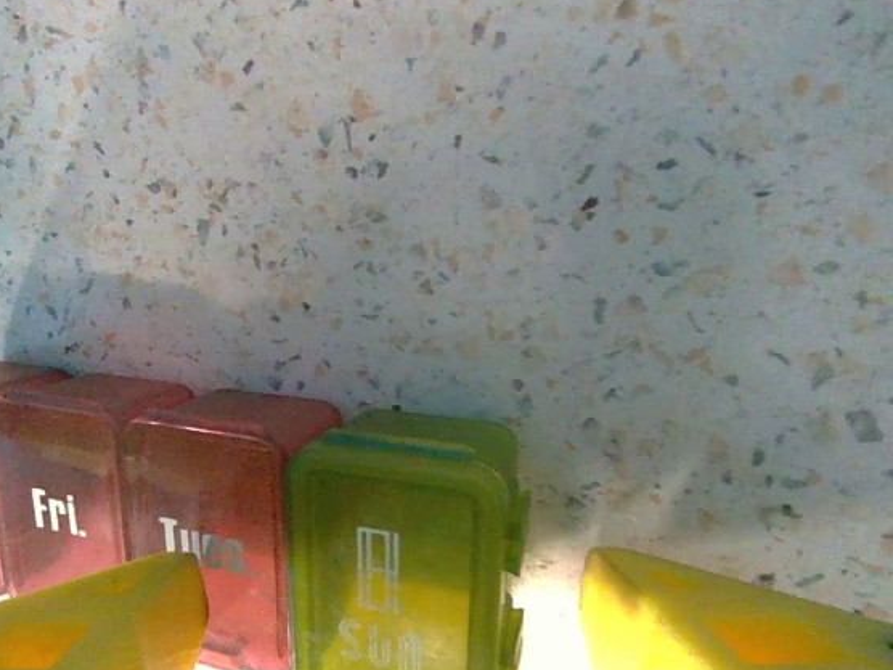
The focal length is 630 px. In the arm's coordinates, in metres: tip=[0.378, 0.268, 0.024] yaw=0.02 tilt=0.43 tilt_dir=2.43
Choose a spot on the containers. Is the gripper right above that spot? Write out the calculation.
Containers: pixel (211, 518)
Where the gripper would land: (390, 580)
Offset right in the picture ≈ -0.024 m
Offset up in the picture ≈ 0.010 m
Picture right, in the arm's axes = (cos(yaw), sin(yaw)) = (cos(0.02), sin(0.02)) = (1.000, 0.020)
Picture up, in the arm's axes = (-sin(yaw), cos(yaw)) = (-0.020, 1.000)
Move = offset right · picture right + offset up · picture up = -0.024 · (1.000, 0.020) + 0.010 · (-0.020, 1.000) = (-0.024, 0.010) m
Goal = tip + move = (0.378, 0.268) + (-0.024, 0.010) = (0.354, 0.278) m
Distance to move = √((-0.024)² + 0.010²) = 0.026 m
Lined up (within 0.02 m)? 0.026 ≥ 0.02, so no
